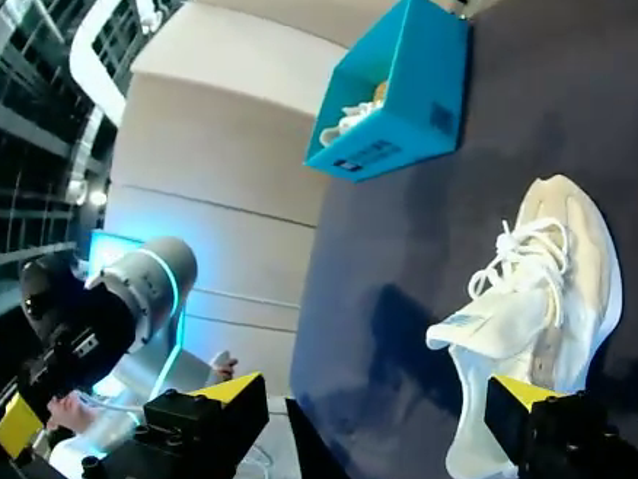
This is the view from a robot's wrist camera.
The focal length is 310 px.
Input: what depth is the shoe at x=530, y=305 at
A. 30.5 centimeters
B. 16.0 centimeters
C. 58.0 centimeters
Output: B. 16.0 centimeters
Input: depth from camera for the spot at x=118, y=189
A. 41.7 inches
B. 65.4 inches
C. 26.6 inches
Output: B. 65.4 inches
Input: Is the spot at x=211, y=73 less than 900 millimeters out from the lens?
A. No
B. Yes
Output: A. No
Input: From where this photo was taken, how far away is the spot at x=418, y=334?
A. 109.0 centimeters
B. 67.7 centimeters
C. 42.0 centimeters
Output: C. 42.0 centimeters
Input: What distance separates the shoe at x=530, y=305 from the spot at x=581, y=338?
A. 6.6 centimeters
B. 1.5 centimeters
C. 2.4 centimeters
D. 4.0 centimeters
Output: A. 6.6 centimeters
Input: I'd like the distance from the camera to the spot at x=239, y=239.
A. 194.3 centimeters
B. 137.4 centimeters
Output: A. 194.3 centimeters
